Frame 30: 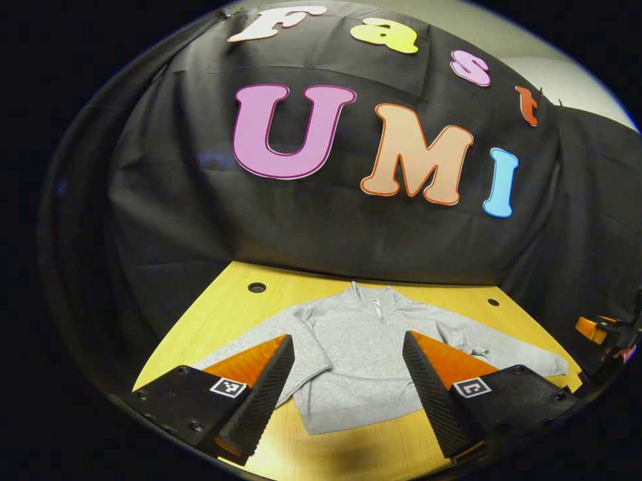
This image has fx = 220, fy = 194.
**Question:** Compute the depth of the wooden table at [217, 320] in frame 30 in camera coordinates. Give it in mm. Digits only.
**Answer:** 437

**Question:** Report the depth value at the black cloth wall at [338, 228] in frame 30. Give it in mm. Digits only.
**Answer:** 605

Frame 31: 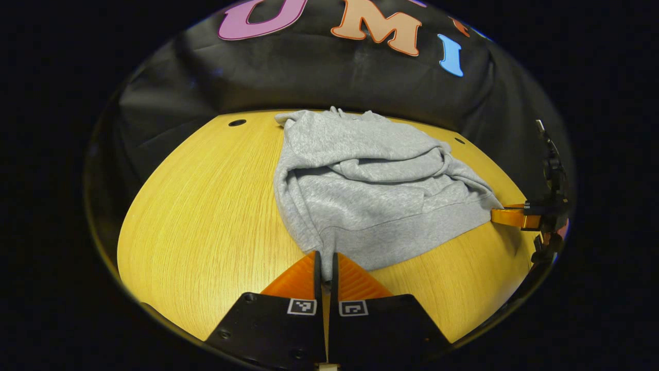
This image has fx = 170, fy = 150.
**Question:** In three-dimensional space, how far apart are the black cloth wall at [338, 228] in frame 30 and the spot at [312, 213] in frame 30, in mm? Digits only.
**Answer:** 87

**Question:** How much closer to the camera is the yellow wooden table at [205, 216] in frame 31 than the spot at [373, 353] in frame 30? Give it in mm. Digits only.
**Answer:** 227

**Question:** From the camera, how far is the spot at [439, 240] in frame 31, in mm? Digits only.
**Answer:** 158

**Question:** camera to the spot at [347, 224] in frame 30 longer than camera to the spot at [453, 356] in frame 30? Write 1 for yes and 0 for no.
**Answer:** 1

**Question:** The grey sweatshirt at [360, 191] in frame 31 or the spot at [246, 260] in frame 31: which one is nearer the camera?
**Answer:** spot at [246, 260] in frame 31

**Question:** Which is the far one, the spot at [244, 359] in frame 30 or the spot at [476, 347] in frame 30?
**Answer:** spot at [476, 347] in frame 30

